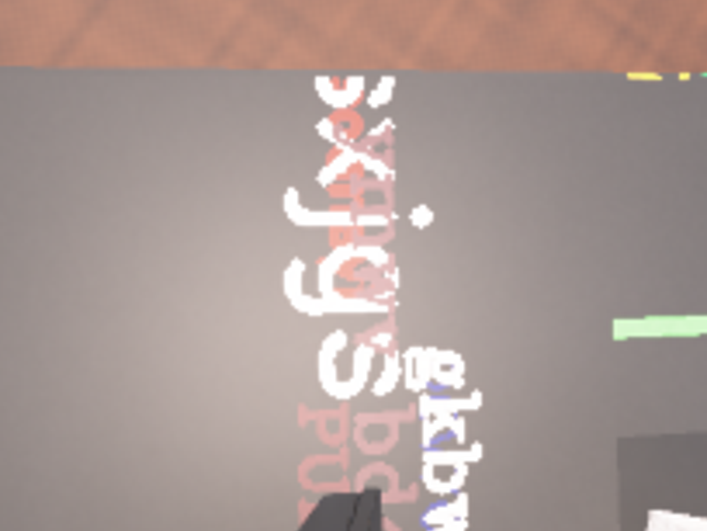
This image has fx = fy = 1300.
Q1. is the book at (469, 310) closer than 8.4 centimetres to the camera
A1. No.

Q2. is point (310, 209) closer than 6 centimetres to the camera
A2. No.

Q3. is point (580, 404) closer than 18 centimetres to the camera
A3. Yes.

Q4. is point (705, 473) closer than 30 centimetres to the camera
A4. Yes.

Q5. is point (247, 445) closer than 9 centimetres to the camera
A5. No.

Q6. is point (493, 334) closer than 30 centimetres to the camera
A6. Yes.

